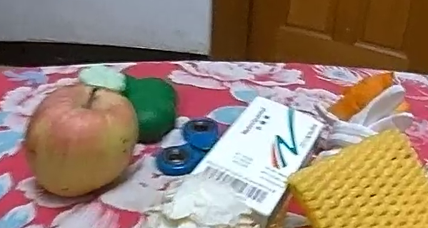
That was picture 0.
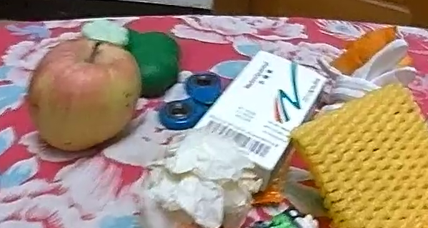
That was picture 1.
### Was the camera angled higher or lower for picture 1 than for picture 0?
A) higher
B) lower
B) lower

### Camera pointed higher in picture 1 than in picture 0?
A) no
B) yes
A) no

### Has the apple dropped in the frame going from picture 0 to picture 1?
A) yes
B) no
B) no

